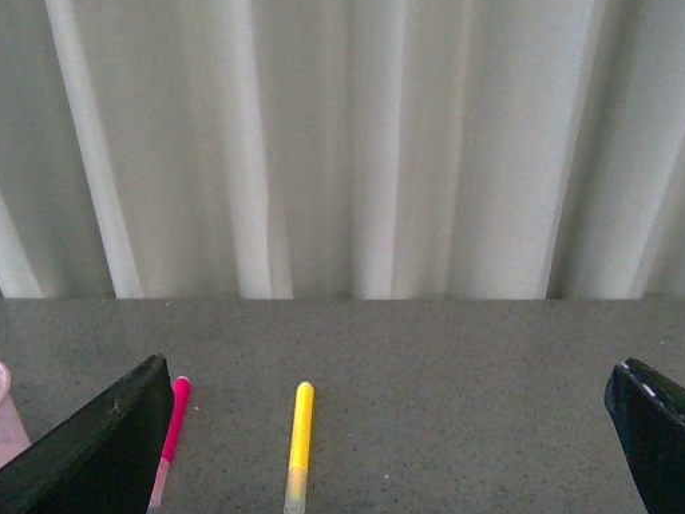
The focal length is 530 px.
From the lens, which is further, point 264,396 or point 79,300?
point 79,300

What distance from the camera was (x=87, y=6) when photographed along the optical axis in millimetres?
482

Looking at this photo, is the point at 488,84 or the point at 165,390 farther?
the point at 488,84

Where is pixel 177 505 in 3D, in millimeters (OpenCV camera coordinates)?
(-126, 189, 403)

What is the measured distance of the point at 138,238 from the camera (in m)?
0.62

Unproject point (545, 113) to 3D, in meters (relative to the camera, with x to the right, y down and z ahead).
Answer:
(0.204, -0.145, 0.536)

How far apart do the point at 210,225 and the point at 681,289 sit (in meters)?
0.61

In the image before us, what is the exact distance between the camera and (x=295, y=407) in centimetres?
48.3

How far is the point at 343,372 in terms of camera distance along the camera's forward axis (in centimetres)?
53.6

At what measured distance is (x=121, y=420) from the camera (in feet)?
0.26

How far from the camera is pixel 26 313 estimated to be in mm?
630

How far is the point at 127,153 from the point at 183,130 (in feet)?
0.22

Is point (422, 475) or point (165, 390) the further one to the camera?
point (422, 475)

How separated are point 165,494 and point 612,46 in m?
0.58

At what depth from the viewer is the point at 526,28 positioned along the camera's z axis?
0.51 m

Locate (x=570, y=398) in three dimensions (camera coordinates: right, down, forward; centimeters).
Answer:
(21.5, 13.3, 50.3)

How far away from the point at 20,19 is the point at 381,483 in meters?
0.56

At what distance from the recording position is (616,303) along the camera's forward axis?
647mm

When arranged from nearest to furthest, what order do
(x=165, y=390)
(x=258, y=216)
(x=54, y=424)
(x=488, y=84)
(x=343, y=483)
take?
1. (x=165, y=390)
2. (x=343, y=483)
3. (x=54, y=424)
4. (x=488, y=84)
5. (x=258, y=216)

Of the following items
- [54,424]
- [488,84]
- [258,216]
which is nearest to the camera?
[54,424]

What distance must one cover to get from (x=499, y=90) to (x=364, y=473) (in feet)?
1.29

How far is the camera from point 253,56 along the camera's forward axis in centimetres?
51.1

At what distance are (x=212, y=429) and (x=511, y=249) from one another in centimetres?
38.7
